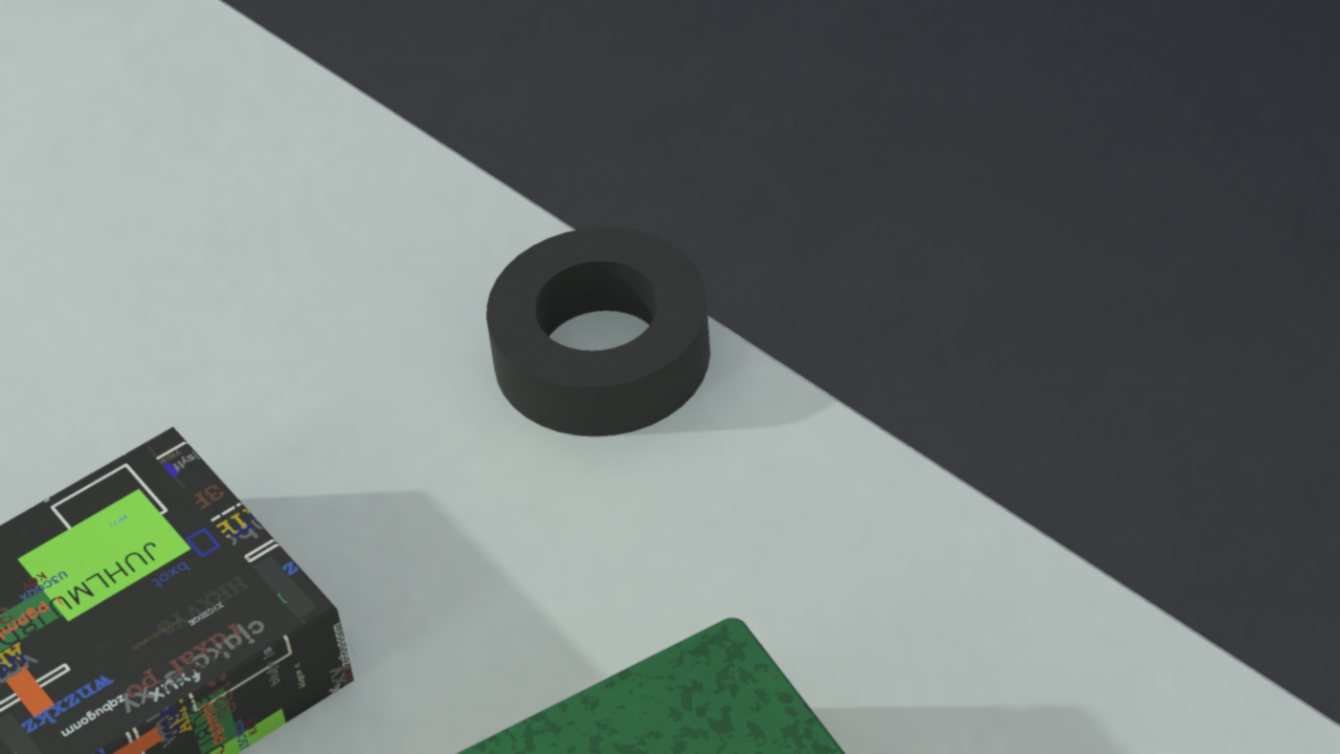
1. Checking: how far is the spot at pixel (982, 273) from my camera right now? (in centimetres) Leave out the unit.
195.5
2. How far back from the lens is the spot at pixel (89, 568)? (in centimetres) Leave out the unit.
69.6
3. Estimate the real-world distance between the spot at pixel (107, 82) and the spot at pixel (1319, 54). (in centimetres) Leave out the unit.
137.8
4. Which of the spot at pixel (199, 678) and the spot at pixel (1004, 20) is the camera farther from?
spot at pixel (1004, 20)
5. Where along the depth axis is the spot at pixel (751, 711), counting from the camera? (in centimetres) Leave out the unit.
64.8
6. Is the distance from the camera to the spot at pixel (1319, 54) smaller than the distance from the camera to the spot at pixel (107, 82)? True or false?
false
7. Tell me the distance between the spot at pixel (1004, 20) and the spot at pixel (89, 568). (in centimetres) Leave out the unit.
150.8
